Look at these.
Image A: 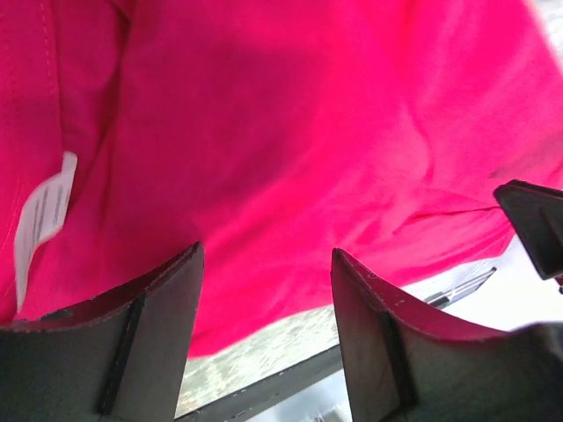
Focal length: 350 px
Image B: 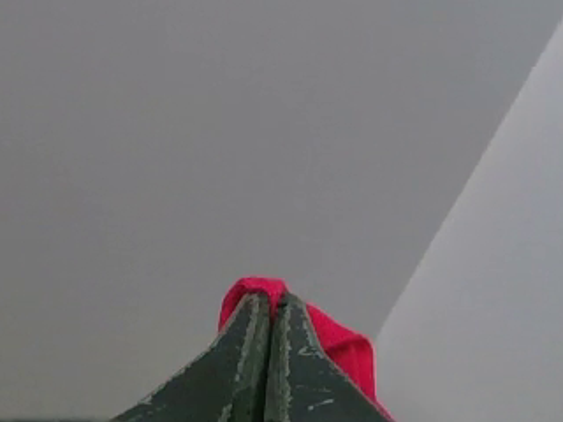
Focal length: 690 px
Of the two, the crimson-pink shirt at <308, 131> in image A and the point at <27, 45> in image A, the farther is the crimson-pink shirt at <308, 131> in image A.
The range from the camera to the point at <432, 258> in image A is 37.5 cm.
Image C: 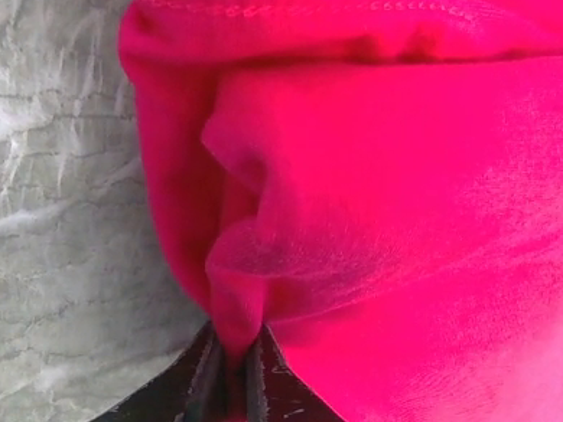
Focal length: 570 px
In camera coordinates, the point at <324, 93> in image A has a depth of 13.3 cm.
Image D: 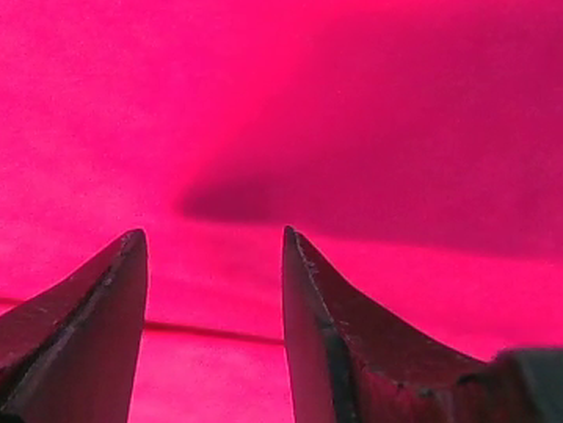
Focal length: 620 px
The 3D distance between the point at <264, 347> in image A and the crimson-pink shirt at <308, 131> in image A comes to 24.2 cm.
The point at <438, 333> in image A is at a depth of 6.2 cm.
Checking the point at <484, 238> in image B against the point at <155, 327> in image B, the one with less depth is the point at <155, 327> in image B.
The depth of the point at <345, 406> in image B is 8.6 cm.
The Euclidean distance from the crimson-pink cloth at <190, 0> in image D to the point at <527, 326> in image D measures 12.3 cm.
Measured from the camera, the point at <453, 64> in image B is 74.9 cm away.
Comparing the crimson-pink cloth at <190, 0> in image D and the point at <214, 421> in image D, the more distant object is the point at <214, 421> in image D.
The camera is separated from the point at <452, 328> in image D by 17.6 cm.
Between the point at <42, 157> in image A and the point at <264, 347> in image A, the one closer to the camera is the point at <42, 157> in image A.
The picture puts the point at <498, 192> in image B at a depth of 90.4 cm.
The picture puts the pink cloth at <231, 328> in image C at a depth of 12.6 cm.
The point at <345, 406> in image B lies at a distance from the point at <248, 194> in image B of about 57.7 cm.
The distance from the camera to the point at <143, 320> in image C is 13.7 cm.
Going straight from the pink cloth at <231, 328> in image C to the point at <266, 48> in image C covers 6.1 cm.
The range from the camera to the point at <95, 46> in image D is 13.7 cm.
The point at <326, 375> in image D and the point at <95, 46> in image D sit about 9.6 cm from each other.
